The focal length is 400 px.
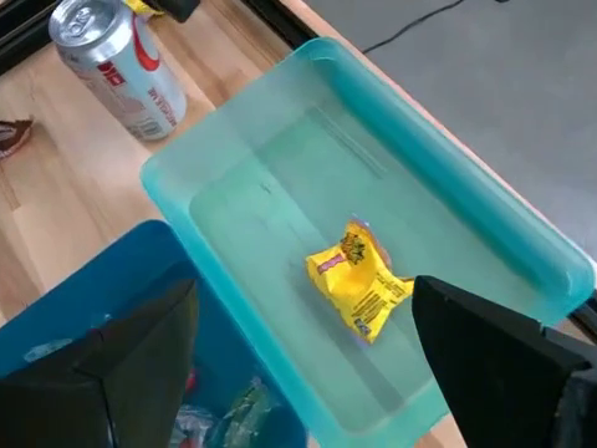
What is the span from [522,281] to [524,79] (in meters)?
1.28

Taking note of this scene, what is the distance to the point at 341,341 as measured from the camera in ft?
1.00

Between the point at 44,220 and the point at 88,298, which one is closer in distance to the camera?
the point at 88,298

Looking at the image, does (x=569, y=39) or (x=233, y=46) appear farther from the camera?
(x=569, y=39)

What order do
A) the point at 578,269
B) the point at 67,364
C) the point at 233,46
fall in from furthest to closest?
the point at 233,46 > the point at 578,269 > the point at 67,364

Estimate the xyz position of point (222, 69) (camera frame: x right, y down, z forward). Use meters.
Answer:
(-0.077, -0.156, 0.402)

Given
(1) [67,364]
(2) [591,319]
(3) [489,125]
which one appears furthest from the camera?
(3) [489,125]

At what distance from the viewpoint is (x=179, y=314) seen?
88 millimetres

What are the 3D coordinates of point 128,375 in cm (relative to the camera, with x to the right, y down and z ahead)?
(-2.8, 2.5, 6.4)

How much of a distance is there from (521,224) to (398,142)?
0.11m

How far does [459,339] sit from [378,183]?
26.4 cm

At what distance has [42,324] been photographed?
0.29 metres

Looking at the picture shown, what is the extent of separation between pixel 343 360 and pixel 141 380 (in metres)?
0.25

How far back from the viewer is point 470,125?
4.269 feet

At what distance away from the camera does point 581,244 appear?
1.15 metres

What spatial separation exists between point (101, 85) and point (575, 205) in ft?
4.23

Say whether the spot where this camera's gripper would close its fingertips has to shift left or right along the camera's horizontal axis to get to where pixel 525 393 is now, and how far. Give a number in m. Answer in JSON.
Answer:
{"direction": "right", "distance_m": 0.034}

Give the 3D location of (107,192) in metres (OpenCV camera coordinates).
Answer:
(-0.181, -0.030, 0.370)

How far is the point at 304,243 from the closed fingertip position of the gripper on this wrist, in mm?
223

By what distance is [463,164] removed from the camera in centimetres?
28.4

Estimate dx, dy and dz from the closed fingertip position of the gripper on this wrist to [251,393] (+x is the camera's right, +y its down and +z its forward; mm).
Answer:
(-37, 102, 175)

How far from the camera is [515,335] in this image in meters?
0.07

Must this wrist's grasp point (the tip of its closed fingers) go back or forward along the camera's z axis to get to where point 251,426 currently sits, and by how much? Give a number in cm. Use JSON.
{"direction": "forward", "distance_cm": 16.7}

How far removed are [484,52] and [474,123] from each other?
0.28 metres

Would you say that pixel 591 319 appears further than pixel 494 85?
No

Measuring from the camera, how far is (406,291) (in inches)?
11.35

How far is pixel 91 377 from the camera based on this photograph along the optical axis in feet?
0.18
